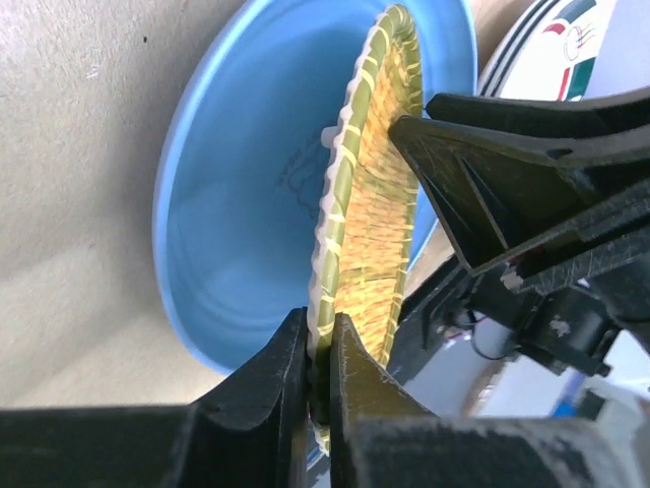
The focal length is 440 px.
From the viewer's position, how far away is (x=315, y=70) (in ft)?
0.584

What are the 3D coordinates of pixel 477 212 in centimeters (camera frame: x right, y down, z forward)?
(7.0, -1.4, 19.6)

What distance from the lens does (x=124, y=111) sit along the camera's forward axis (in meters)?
0.134

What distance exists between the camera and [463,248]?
19.9 centimetres

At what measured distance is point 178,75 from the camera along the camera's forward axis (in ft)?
0.462

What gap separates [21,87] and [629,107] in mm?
218

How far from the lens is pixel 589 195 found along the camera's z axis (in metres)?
0.161

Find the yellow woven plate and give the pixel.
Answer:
[376,193]

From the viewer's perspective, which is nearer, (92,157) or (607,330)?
(92,157)

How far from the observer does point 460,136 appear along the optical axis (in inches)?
7.21

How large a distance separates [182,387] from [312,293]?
13.2 cm

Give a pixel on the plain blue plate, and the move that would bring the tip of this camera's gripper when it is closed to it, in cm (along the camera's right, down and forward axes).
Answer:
[245,202], offset (-3.3, -4.2, 3.4)

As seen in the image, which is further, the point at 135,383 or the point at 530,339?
the point at 530,339

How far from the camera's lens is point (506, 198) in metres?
0.186

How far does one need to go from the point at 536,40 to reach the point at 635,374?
0.974ft

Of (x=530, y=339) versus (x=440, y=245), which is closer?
(x=440, y=245)

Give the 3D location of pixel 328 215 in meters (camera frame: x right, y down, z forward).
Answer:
(0.001, -0.007, 0.112)

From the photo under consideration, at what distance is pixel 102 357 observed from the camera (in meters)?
0.170

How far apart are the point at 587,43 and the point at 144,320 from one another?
1.226 ft
